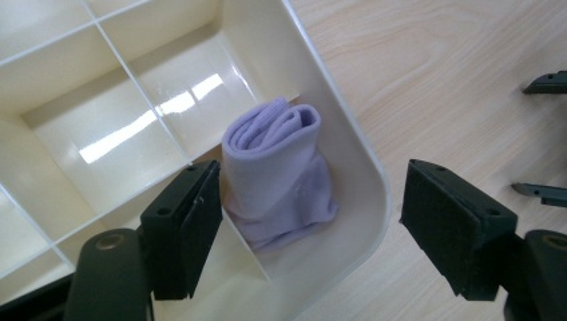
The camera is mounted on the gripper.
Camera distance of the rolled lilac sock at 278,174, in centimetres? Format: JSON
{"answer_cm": 12}
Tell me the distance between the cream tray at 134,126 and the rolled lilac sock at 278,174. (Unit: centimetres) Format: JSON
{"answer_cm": 9}
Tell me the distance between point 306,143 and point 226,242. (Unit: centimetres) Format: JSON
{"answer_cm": 9}
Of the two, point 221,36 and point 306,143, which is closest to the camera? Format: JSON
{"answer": "point 306,143"}
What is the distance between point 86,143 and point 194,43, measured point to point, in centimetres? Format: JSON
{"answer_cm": 8}
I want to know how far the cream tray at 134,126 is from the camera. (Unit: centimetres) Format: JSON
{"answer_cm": 16}
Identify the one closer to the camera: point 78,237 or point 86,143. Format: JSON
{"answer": "point 78,237"}
